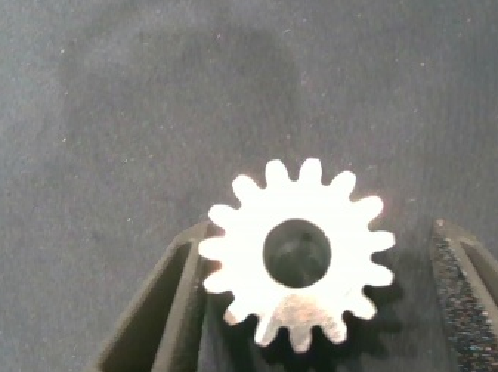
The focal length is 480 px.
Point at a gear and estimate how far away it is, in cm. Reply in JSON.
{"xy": [299, 244], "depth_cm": 11.5}
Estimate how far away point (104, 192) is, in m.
0.13
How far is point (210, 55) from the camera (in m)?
0.14
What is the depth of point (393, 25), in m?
0.13
